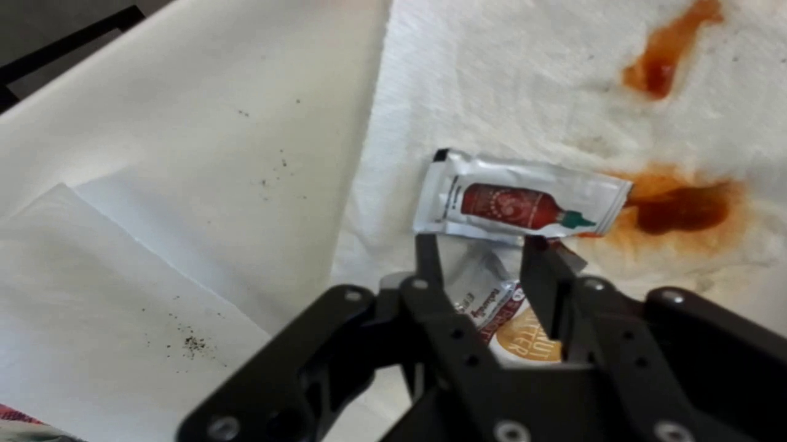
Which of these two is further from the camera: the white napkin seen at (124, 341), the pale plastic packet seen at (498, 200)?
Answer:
The white napkin
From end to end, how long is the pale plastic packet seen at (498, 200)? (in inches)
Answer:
About 3.0 inches
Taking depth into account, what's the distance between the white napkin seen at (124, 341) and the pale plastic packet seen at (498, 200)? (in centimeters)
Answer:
About 21.0 centimeters
